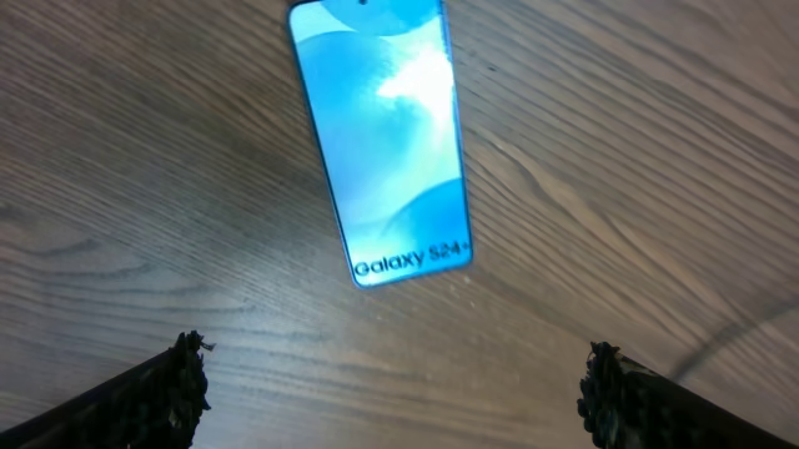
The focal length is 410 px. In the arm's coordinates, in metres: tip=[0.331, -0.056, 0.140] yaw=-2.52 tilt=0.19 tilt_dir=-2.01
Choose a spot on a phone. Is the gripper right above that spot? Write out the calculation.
Phone: at (372, 54)
Spot straight below the gripper: (356, 197)
Offset right in the image ~ 0.009 m
Offset up in the image ~ 0.073 m
Image right, in the arm's axes = (cos(yaw), sin(yaw)) = (cos(-2.52), sin(-2.52)) = (-0.813, -0.582)
Image up, in the arm's axes = (-sin(yaw), cos(yaw)) = (0.582, -0.813)
Move = offset right * image right + offset up * image up = 0.009 * (-0.813, -0.582) + 0.073 * (0.582, -0.813) = (0.035, -0.065) m
New position = tip + move = (0.331, -0.056) + (0.035, -0.065) = (0.366, -0.121) m
Length of the move = sqrt(0.035**2 + (-0.065)**2) = 0.074 m
Lined up (within 0.02 m)? 0.074 >= 0.02, so no
